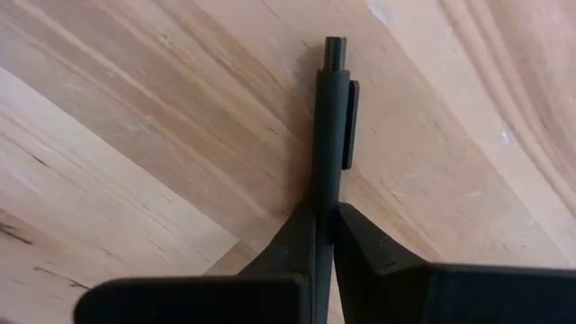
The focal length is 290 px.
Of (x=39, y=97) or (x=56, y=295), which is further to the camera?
(x=56, y=295)

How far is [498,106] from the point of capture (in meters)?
0.090

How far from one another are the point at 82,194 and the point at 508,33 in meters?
0.131

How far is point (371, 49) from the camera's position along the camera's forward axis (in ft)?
0.260

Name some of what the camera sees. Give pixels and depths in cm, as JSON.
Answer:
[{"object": "dark pen", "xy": [332, 118], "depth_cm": 8.0}]

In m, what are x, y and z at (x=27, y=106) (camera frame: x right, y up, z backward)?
(-0.068, 0.014, -0.073)

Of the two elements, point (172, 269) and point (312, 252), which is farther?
point (172, 269)

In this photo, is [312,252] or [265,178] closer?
[312,252]

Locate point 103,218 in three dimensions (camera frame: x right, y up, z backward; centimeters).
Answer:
(-5.7, -1.7, -8.6)

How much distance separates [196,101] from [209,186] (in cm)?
2.5

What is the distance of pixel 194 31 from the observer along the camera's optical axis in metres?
0.072

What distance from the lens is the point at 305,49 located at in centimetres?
7.7

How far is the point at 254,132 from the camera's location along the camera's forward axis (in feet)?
0.273

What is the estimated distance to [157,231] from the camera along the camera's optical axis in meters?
0.090

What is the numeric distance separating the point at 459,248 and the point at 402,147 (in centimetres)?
5.0

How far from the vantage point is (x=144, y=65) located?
73mm

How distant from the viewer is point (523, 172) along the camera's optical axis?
100 millimetres

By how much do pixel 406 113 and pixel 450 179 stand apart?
0.097ft
